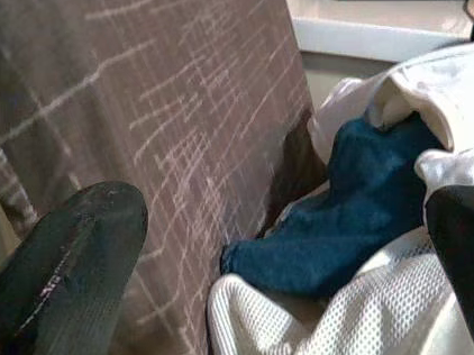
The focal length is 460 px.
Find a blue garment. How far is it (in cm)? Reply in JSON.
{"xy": [336, 228], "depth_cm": 28.9}
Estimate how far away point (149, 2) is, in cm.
27.0
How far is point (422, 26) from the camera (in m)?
0.525
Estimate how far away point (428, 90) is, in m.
0.290
